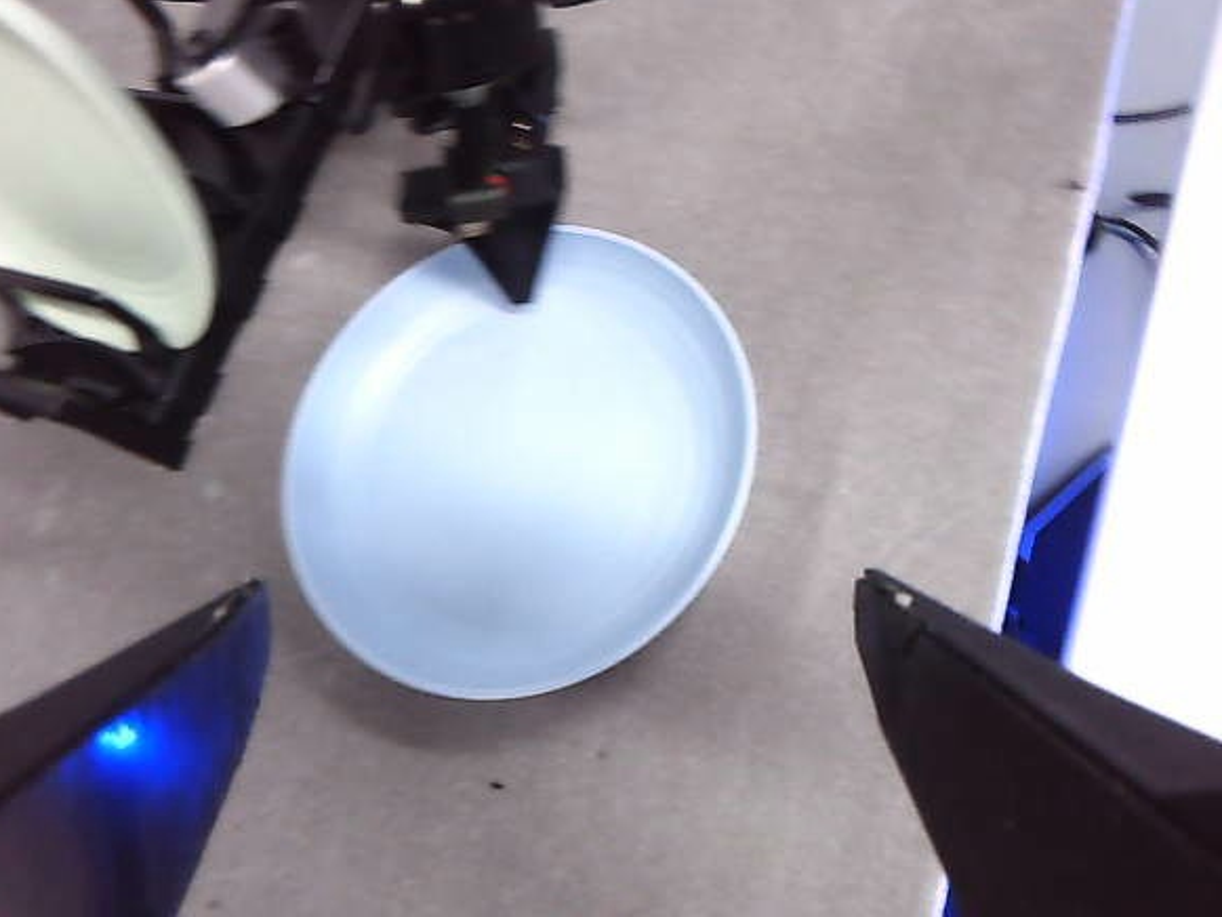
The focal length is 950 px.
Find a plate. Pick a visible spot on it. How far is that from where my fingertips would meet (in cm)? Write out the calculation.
Where the fingertips would meet: at (564, 606), depth ≈ 13.3 cm
Plate: at (518, 480), depth ≈ 40.1 cm
Ahead = object depth − fingertip depth = 40.1 − 13.3 = 26.8 cm
Right of the fingertips ≈ -1.9 cm
Down from the fingertips ≈ 0.1 cm
Straight-line distance = √(ahead² + right² + down²) = √(26.8² + (-1.9)² + 0.1²) = 26.9 cm
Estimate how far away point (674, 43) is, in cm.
45.6
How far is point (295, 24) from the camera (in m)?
0.48
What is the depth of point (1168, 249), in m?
0.36
